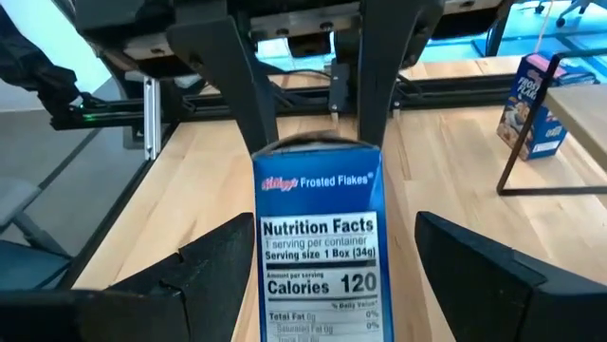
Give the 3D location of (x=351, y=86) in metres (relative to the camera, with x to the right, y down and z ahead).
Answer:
(0.077, -0.153, 0.563)

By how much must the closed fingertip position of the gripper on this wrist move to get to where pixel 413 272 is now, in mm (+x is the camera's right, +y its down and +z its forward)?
(102, 90, 221)

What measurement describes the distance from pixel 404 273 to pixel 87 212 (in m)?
1.809

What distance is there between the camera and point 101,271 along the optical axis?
0.377 meters

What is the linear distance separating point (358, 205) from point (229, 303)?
46 mm

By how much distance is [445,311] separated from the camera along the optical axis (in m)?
0.088

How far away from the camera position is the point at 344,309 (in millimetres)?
93

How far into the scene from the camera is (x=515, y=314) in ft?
0.201

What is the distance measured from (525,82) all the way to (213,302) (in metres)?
0.470

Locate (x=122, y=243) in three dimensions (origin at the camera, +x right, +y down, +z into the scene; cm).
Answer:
(-24.7, 9.7, 40.4)

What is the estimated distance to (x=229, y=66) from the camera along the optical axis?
12.1 centimetres

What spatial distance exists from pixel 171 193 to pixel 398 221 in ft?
1.092

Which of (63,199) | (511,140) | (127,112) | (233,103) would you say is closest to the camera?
(233,103)

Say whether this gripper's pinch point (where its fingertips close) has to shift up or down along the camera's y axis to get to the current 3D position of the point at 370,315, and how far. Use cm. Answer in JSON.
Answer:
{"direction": "down", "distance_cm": 2.5}

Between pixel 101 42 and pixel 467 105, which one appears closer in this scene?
pixel 101 42

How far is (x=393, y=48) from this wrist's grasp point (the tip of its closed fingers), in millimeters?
68

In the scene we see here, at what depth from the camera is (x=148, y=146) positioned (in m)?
0.543

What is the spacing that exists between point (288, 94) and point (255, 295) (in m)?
0.367

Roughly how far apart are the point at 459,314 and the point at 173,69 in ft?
0.573

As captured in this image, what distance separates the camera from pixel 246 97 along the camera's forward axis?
12.5 cm

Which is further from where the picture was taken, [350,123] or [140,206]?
[350,123]

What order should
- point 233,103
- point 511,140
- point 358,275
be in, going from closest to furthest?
point 358,275, point 233,103, point 511,140

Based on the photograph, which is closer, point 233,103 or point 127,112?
point 233,103

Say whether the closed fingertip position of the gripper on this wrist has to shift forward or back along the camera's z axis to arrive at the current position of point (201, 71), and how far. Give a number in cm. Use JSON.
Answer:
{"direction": "forward", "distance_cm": 2.8}

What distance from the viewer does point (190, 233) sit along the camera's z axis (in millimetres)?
404

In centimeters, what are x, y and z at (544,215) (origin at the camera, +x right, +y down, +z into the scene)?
(27.8, 5.3, 36.0)

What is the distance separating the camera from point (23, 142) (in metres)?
2.243
